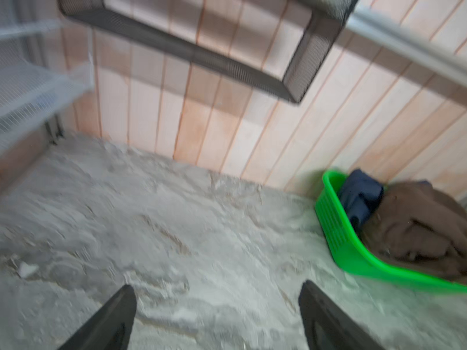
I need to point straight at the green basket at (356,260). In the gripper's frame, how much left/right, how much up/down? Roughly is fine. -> Shift 29 cm right and 23 cm down.
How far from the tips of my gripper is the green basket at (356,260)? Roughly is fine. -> Around 44 cm to the green basket at (356,260).
